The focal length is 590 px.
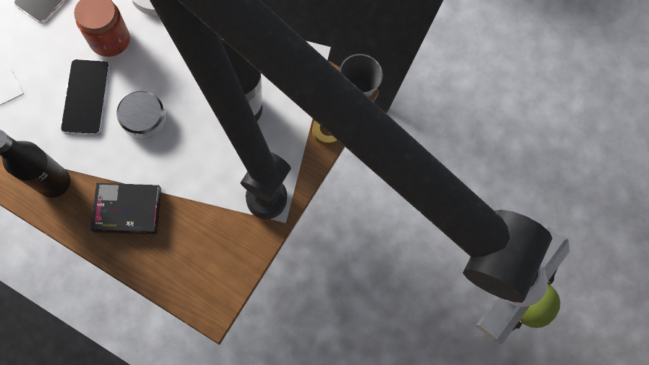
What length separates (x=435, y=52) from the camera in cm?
192.1

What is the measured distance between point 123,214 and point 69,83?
0.283 m

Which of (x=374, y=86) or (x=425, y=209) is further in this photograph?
(x=374, y=86)

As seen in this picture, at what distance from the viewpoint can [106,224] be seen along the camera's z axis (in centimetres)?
103.2

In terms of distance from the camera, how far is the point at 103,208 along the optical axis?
3.408ft

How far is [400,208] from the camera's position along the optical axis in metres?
1.771

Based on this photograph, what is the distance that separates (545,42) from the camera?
6.454 feet

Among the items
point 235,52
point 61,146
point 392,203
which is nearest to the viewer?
point 235,52

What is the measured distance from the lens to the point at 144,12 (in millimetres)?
1169

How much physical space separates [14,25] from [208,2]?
875mm

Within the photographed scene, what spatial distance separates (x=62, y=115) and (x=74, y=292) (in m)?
0.714

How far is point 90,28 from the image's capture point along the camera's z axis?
1.043 meters

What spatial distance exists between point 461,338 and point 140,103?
3.661 feet

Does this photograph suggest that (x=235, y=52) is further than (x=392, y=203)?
No

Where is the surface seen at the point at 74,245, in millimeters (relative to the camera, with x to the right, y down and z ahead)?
(-443, 111, 1043)

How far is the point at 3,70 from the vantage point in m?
1.112

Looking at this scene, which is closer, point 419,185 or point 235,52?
point 419,185

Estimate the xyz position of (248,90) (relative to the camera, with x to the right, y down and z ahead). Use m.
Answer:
(-0.126, -0.153, 0.970)

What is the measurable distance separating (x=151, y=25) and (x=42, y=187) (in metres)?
0.386

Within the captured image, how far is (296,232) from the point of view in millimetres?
1723

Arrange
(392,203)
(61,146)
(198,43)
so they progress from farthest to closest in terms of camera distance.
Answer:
(392,203)
(61,146)
(198,43)

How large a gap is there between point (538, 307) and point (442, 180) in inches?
13.80

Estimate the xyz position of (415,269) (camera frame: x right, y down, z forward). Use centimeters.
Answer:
(26.7, 25.4, 172.5)
